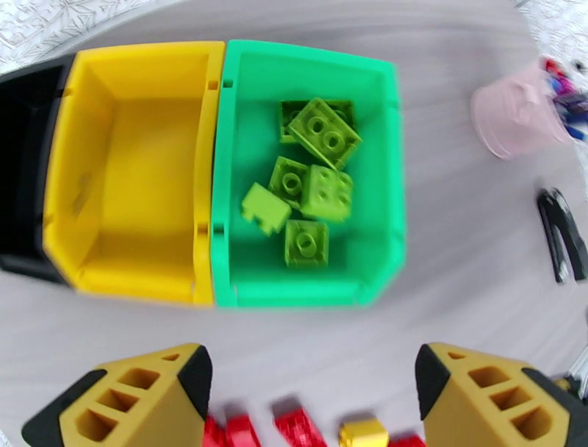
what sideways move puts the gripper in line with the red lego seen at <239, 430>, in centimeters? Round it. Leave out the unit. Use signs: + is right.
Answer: -6
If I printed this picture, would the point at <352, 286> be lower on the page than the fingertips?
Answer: No
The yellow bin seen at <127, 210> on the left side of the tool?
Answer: Yes
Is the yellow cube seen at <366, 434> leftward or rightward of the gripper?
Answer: right
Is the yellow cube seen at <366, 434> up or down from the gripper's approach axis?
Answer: down
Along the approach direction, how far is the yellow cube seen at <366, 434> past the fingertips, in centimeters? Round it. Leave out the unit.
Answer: 6
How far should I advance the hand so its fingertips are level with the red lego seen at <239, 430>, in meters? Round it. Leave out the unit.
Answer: 0.05
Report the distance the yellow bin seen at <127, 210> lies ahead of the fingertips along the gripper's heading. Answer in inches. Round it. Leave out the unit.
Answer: 6
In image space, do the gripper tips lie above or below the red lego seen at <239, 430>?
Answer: Above
